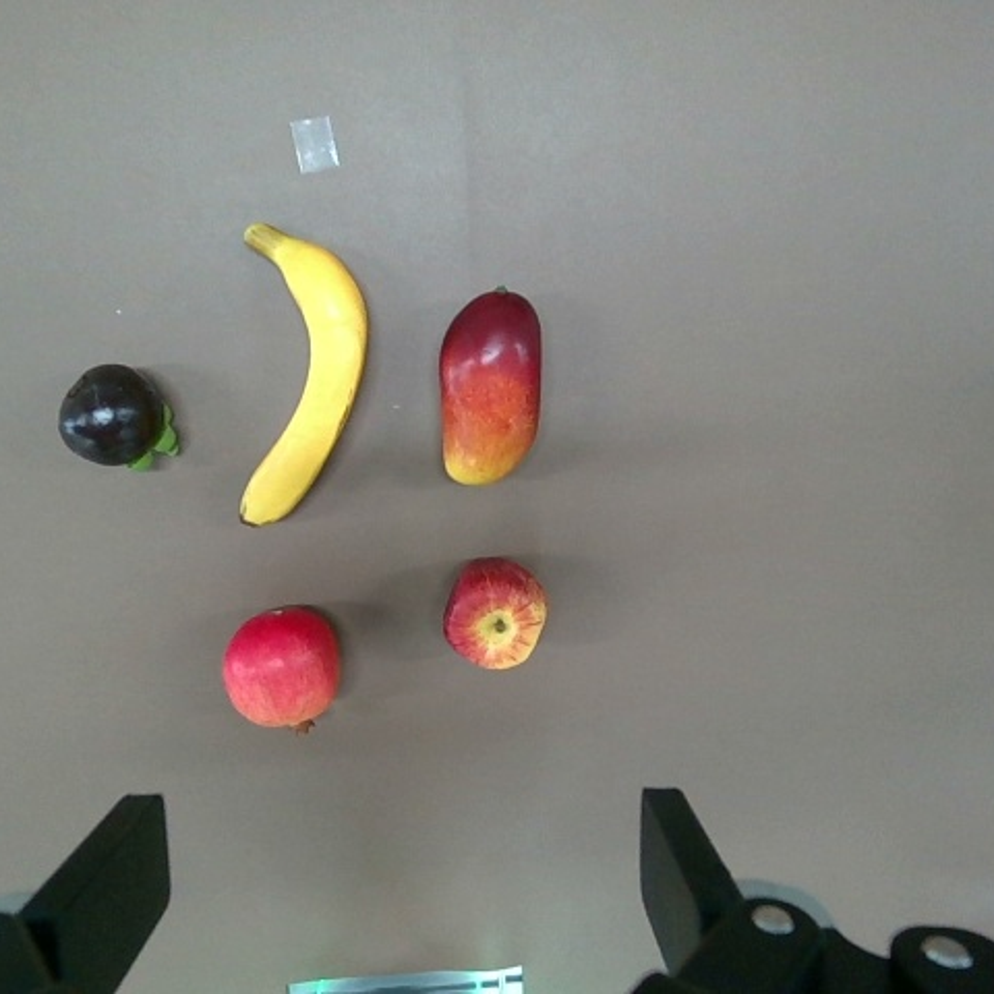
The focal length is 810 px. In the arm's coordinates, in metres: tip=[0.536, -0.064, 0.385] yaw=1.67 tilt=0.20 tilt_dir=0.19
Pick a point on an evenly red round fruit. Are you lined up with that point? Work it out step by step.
Evenly red round fruit: pixel (280, 661)
Spot straight below the gripper: (431, 433)
Error right in the image: about -0.101 m
Error up in the image: about -0.133 m
Image right, in the arm's axes = (cos(yaw), sin(yaw)) = (cos(1.67), sin(1.67)) = (-0.099, 0.995)
Image up, in the arm's axes = (-sin(yaw), cos(yaw)) = (-0.995, -0.099)
Move = error right * image right + error up * image up = -0.101 * (-0.099, 0.995) + (-0.133) * (-0.995, -0.099) = (0.142, -0.087) m
New position = tip + move = (0.536, -0.064) + (0.142, -0.087) = (0.678, -0.151) m
Distance to move = sqrt(0.142^2 + (-0.087)^2) = 0.167 m
Lined up (within 0.02 m)? 0.167 >= 0.02, so no
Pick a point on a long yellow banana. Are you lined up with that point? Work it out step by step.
Long yellow banana: pixel (322, 284)
Spot straight below the gripper: (431, 433)
Error right in the image: about -0.064 m
Error up in the image: about 0.099 m
Image right, in the arm's axes = (cos(yaw), sin(yaw)) = (cos(1.67), sin(1.67)) = (-0.099, 0.995)
Image up, in the arm's axes = (-sin(yaw), cos(yaw)) = (-0.995, -0.099)
Move = error right * image right + error up * image up = -0.064 * (-0.099, 0.995) + 0.099 * (-0.995, -0.099) = (-0.092, -0.073) m
New position = tip + move = (0.536, -0.064) + (-0.092, -0.073) = (0.444, -0.137) m
Distance to move = sqrt((-0.092)^2 + (-0.073)^2) = 0.117 m
Lined up (within 0.02 m)? 0.117 >= 0.02, so no
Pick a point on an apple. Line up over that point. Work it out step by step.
Apple: pixel (498, 599)
Spot straight below the gripper: (431, 433)
Error right in the image: about 0.040 m
Error up in the image: about -0.097 m
Image right, in the arm's axes = (cos(yaw), sin(yaw)) = (cos(1.67), sin(1.67)) = (-0.099, 0.995)
Image up, in the arm's axes = (-sin(yaw), cos(yaw)) = (-0.995, -0.099)
Move = error right * image right + error up * image up = 0.040 * (-0.099, 0.995) + (-0.097) * (-0.995, -0.099) = (0.093, 0.049) m
New position = tip + move = (0.536, -0.064) + (0.093, 0.049) = (0.629, -0.015) m
Distance to move = sqrt(0.093^2 + 0.049^2) = 0.105 m
Lined up before the move (within 0.02 m)? 0.105 >= 0.02, so no
